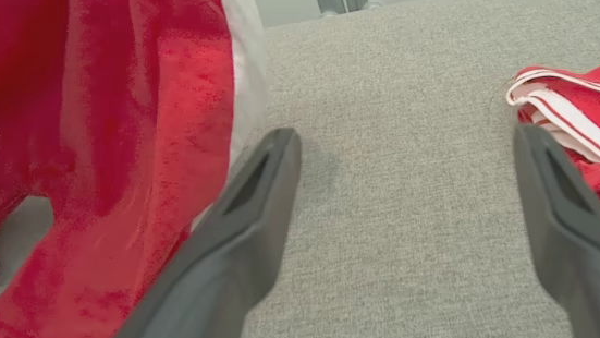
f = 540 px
The distance from the camera to the point at 501,251 comes out to 23.9 centimetres.
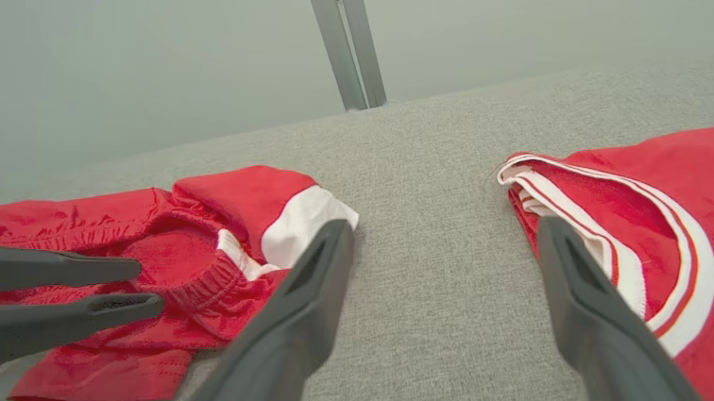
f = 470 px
The distance from the camera to the point at 80,20 comes out to 75.2 centimetres.
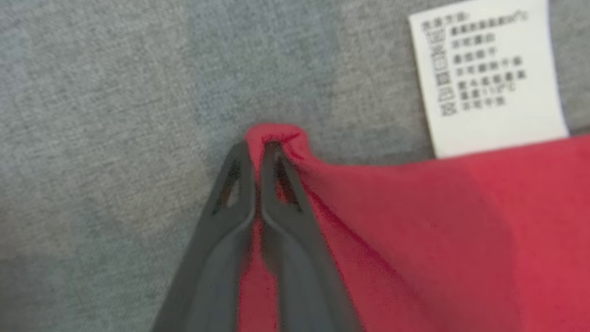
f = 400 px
The distance from the camera to the point at 143,80 comes out to 8.7 centimetres.
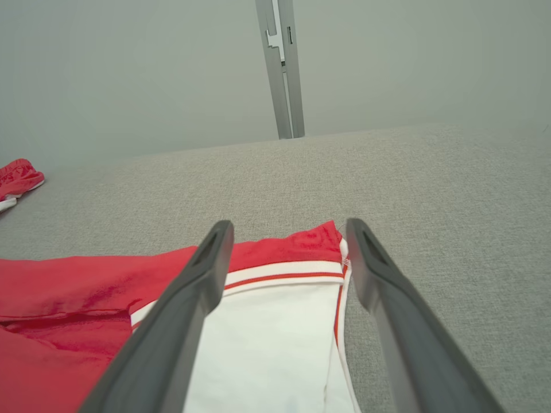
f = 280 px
The distance from the camera to the point at 309,160 comes out to 39.8 centimetres.
